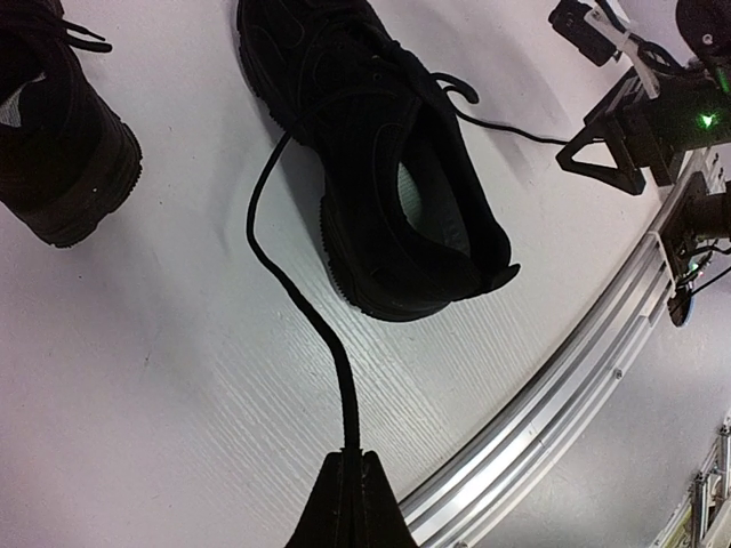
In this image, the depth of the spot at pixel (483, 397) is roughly 307 mm.
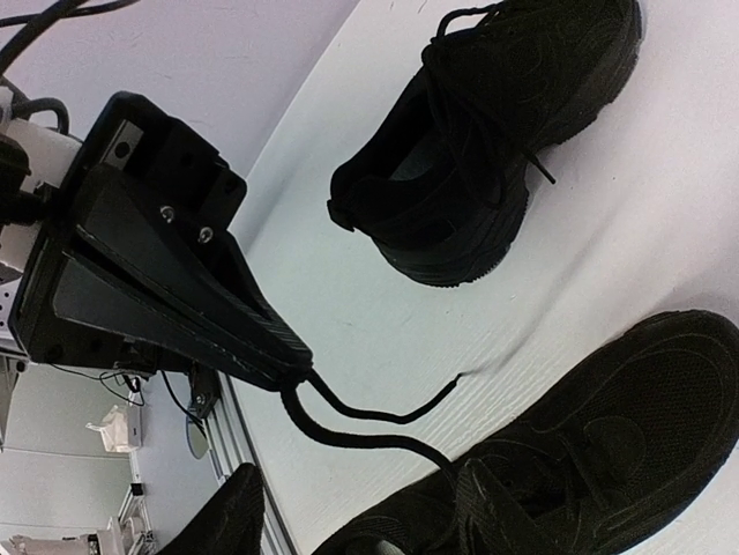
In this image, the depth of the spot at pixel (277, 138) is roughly 551 mm.
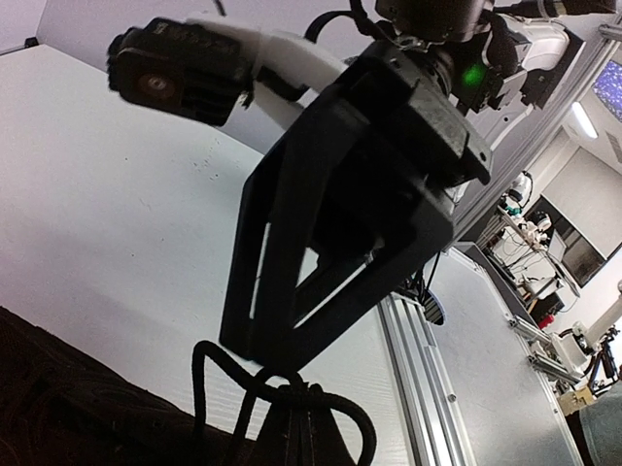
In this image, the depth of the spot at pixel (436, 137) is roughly 98 mm.
